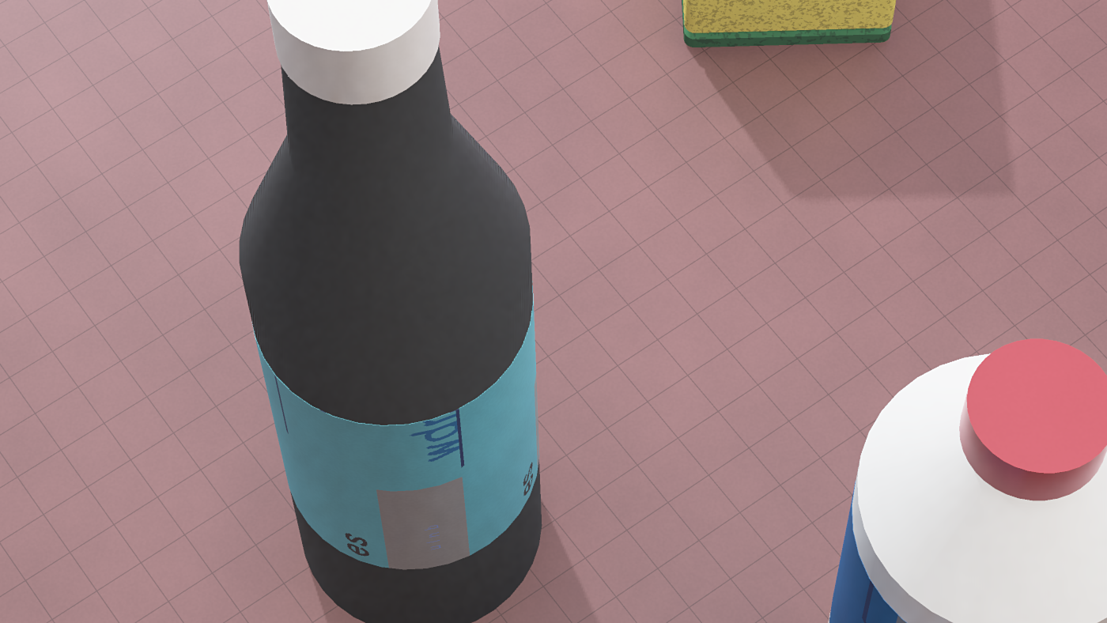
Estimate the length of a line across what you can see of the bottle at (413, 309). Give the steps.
Physical size ≈ 5.9 cm
Edges: (250, 316), (533, 305)
Apparent size = √((533 - 250)² + (316 - 305)²) = 283 px
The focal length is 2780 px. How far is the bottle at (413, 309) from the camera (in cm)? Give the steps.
Depth = focal length · physical size / apparent size = 2780 · 5.9 / 283 = 58.0 cm
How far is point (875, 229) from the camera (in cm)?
73.0
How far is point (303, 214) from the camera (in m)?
0.535
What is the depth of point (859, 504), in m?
0.589
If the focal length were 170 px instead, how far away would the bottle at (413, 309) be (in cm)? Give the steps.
Depth = focal length · physical size / apparent size = 170 · 5.9 / 283 = 3.5 cm
